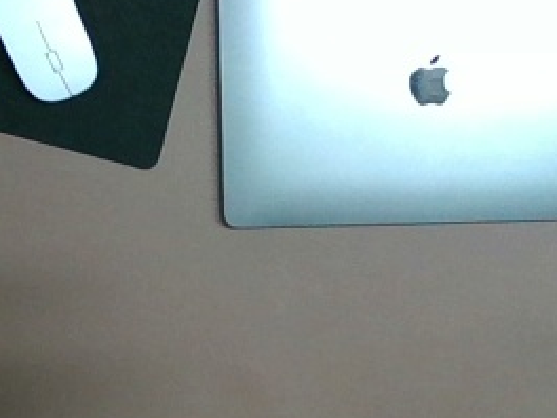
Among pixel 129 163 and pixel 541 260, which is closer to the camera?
pixel 129 163

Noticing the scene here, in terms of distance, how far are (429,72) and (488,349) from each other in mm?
216

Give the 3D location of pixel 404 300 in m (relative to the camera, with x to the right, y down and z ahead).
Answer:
(0.094, 0.069, 0.633)

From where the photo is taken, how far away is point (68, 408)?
2.028ft

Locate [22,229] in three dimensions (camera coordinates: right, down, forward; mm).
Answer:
(-192, 15, 598)

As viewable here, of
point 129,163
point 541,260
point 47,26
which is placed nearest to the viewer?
point 47,26

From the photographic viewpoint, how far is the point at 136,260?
2.000 feet

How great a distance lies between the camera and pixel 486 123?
61.6cm

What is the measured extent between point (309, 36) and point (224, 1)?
0.067 m

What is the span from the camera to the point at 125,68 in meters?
0.591

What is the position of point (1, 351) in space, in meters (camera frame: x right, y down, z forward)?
(-0.211, 0.108, 0.608)

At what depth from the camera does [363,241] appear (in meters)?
0.625

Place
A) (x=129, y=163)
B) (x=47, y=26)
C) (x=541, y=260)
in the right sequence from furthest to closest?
(x=541, y=260), (x=129, y=163), (x=47, y=26)

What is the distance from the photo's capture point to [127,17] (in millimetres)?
586

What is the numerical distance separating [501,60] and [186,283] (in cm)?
28.5

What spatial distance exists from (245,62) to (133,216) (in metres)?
0.141

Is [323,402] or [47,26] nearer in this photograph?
[47,26]

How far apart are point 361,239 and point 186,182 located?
13.8 centimetres

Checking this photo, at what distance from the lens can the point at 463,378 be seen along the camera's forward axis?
645 mm

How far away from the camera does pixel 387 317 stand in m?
0.634

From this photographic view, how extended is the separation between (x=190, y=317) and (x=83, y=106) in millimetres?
177

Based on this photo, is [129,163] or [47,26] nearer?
[47,26]

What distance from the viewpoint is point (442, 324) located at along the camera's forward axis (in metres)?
0.638
